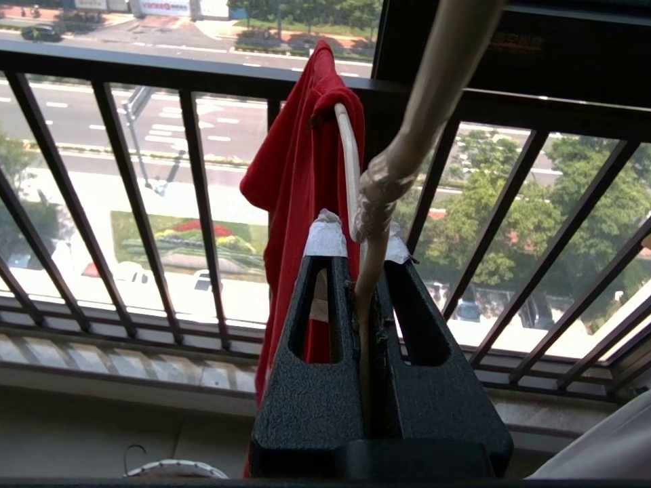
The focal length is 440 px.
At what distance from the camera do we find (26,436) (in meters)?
1.32

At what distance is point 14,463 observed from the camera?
1.27 m

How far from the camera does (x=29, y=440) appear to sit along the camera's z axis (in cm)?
131.0

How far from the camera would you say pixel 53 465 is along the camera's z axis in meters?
1.26

